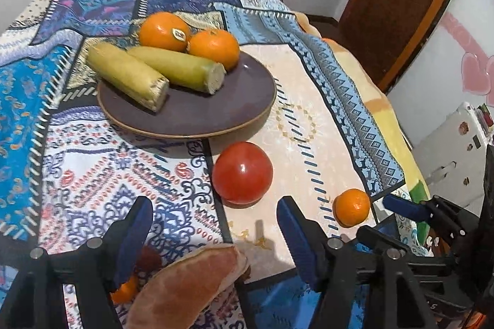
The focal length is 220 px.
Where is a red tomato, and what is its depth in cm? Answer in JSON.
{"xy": [242, 176], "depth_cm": 15.0}
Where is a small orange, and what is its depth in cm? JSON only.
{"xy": [216, 45], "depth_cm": 23.2}
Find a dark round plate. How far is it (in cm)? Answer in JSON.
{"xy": [245, 96], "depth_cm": 23.3}
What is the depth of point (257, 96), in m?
0.229
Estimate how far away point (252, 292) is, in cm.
13.3
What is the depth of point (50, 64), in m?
0.210
